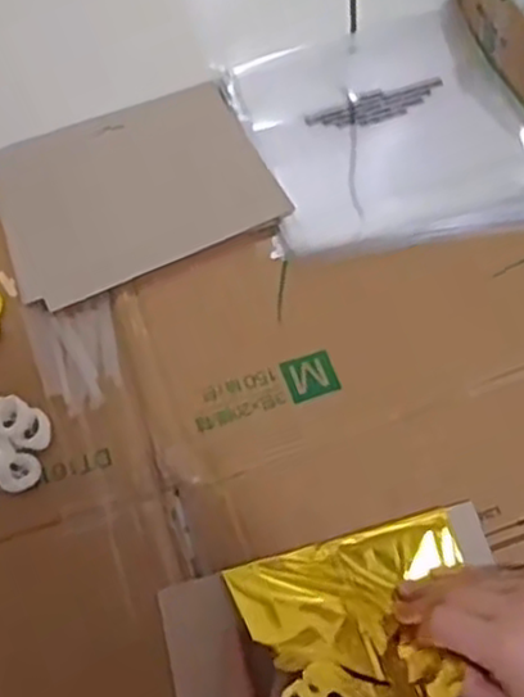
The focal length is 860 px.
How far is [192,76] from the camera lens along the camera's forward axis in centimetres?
72.5

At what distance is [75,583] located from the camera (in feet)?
1.664

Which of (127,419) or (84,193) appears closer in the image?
(127,419)

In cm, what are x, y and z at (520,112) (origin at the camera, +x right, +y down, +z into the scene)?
(20.3, -18.5, 67.2)

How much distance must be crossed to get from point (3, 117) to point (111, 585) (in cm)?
39.9

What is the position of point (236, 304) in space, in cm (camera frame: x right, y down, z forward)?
(-1.8, -3.1, 60.8)

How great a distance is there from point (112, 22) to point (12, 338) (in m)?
0.275

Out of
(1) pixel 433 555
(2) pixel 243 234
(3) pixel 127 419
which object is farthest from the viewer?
(2) pixel 243 234

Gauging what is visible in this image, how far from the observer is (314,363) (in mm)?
573

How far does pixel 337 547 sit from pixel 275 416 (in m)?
0.099

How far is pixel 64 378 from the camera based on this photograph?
581 millimetres

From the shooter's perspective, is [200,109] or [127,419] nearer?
[127,419]

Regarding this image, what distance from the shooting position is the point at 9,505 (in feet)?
1.762

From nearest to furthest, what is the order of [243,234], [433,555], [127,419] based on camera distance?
1. [433,555]
2. [127,419]
3. [243,234]

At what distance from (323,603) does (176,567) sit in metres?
0.092

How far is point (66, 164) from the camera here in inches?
27.16

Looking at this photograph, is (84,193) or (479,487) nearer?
(479,487)

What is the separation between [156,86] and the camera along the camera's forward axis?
2.379 feet

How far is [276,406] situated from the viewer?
56.1 cm

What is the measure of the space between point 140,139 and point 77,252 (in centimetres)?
12.0

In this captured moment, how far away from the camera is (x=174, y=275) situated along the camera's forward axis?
631 millimetres

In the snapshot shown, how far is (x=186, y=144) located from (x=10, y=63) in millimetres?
151

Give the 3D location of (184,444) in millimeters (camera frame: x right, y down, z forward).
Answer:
(-50, 62, 551)
